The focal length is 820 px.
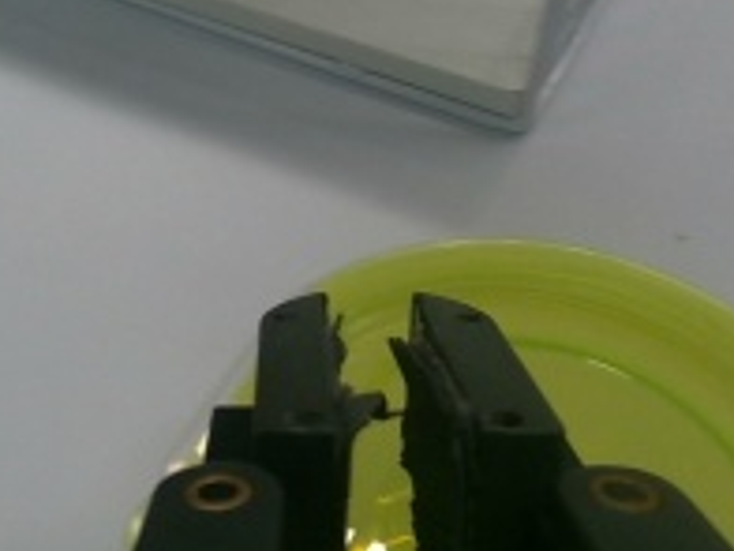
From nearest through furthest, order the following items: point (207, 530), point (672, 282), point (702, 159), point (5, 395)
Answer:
point (207, 530) → point (5, 395) → point (672, 282) → point (702, 159)

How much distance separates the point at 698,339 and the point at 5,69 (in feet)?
0.764

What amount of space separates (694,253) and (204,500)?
192 millimetres

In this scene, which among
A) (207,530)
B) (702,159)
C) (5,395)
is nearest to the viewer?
(207,530)

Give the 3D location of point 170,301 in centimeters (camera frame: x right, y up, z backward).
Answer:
(-5.4, -0.7, -21.8)

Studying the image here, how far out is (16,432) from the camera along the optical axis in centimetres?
19.4

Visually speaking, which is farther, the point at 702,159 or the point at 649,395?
the point at 702,159

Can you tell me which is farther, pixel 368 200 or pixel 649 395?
pixel 368 200

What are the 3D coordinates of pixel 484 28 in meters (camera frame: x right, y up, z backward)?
(0.036, 0.077, -0.263)

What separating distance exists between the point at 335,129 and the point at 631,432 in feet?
0.411

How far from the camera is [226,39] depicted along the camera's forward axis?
282 millimetres

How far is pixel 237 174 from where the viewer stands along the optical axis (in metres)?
0.246

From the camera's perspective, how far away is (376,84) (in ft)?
0.869

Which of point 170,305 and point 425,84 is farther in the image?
point 425,84

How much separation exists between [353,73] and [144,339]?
0.369 feet

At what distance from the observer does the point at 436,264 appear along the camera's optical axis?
0.740ft

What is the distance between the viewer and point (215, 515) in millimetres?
67

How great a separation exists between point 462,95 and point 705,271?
86 mm

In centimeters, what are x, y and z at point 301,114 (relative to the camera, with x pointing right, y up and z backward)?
(-2.1, 5.1, -26.1)

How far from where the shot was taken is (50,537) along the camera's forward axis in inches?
7.05

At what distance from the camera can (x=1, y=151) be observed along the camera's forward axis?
0.250m

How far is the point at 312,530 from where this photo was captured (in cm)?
7.7
